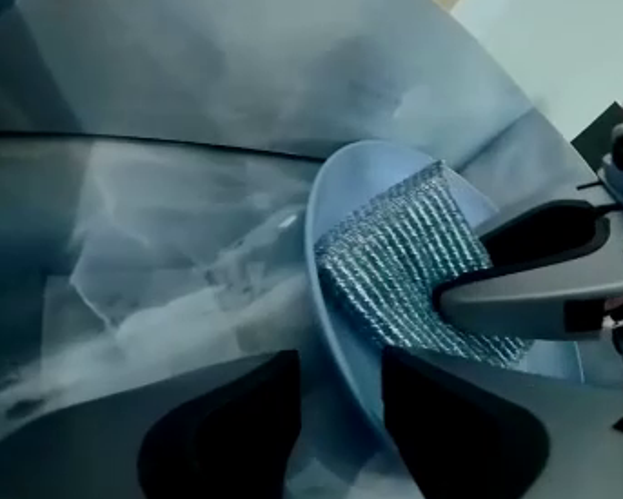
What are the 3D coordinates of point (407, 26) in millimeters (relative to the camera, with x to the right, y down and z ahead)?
(50, -120, 113)

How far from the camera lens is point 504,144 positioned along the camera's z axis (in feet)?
0.792

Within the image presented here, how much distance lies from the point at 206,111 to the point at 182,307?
0.101 meters

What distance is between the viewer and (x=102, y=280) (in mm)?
97

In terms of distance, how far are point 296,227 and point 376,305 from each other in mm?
65

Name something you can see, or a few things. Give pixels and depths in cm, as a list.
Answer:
- scrubber [400, 260]: 12.6 cm

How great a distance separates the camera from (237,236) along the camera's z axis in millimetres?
137

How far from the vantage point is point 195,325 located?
0.348ft

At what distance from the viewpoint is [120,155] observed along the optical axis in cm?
12.7

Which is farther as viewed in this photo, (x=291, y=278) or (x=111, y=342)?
(x=291, y=278)

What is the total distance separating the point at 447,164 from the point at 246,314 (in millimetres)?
258

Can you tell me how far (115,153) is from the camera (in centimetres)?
12.6

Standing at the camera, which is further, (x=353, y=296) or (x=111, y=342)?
(x=353, y=296)

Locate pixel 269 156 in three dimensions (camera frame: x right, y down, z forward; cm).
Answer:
(-2.9, -6.3, 18.0)

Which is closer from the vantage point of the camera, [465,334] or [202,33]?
[202,33]

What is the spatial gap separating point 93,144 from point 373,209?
15.3cm

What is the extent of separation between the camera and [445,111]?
0.185 m

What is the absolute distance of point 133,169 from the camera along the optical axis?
128mm
